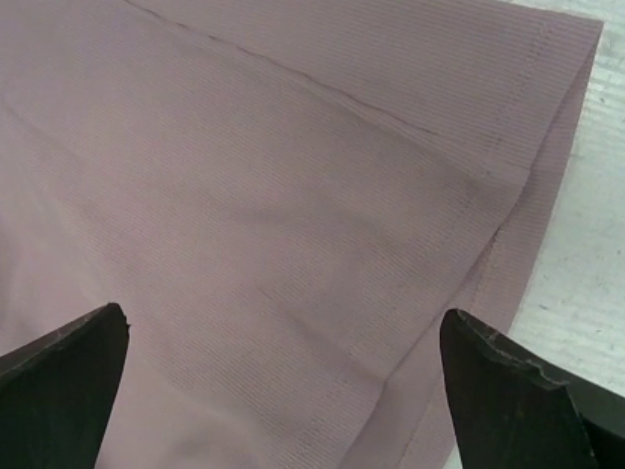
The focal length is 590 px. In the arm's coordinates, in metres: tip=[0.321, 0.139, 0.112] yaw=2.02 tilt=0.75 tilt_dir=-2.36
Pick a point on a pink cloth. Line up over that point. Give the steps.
Pink cloth: at (286, 157)
Where the gripper would land: (362, 256)
Error right in the picture ≈ -0.031 m
Error up in the picture ≈ 0.038 m
Picture right, in the arm's axes = (cos(yaw), sin(yaw)) = (cos(2.02), sin(2.02)) = (-0.434, 0.901)
Picture up, in the arm's axes = (-sin(yaw), cos(yaw)) = (-0.901, -0.434)
Move = error right × picture right + error up × picture up = -0.031 × (-0.434, 0.901) + 0.038 × (-0.901, -0.434) = (-0.021, -0.044) m
New position = tip + move = (0.321, 0.139) + (-0.021, -0.044) = (0.300, 0.095) m
Length of the move = √((-0.021)² + (-0.044)²) = 0.049 m
Lined up to begin with (within 0.02 m)? 0.049 ≥ 0.02, so no
